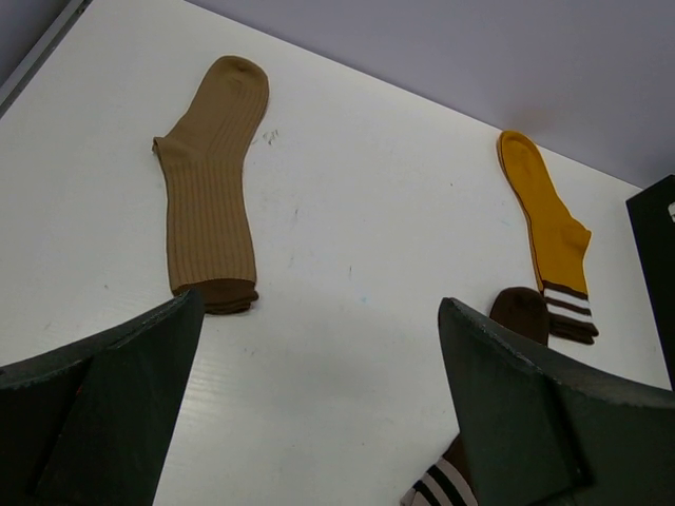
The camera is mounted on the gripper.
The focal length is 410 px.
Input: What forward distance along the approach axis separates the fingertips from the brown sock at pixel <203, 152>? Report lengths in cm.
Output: 28.3cm.
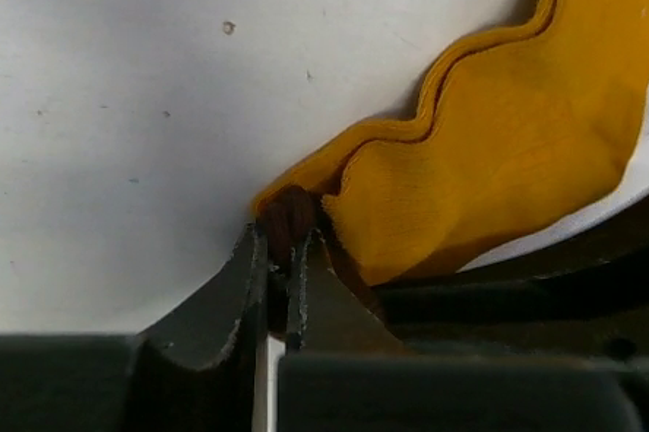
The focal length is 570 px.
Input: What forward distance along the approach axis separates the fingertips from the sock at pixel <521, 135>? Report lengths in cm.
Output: 4.2cm.
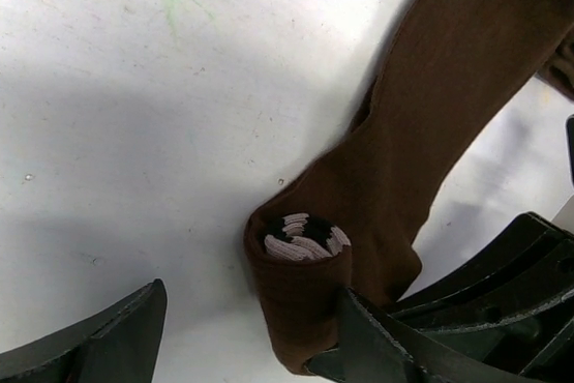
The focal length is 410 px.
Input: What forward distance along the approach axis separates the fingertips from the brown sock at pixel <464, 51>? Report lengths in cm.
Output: 10.1cm.
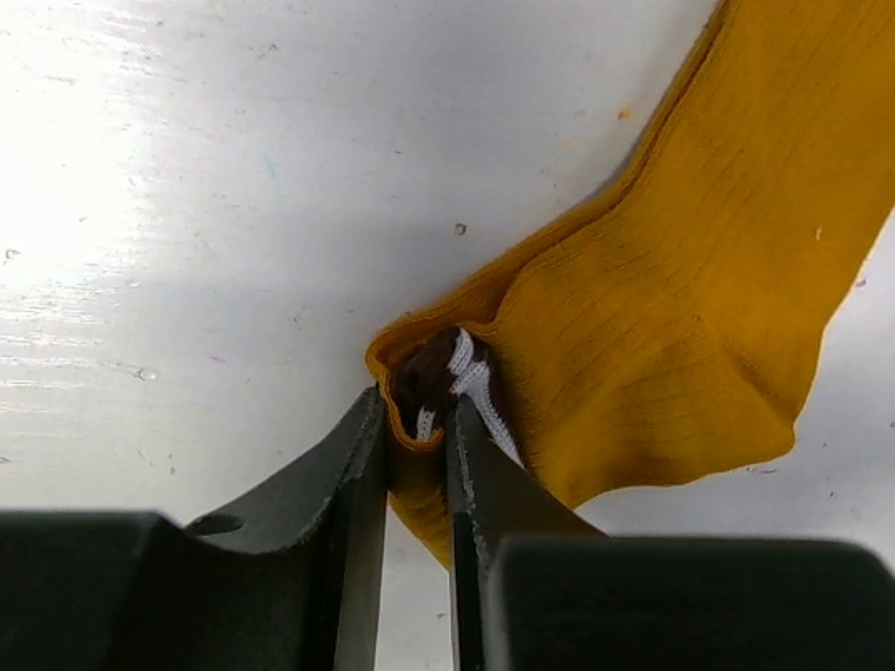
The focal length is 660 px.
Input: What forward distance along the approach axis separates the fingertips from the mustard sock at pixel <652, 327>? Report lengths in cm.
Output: 2.3cm.
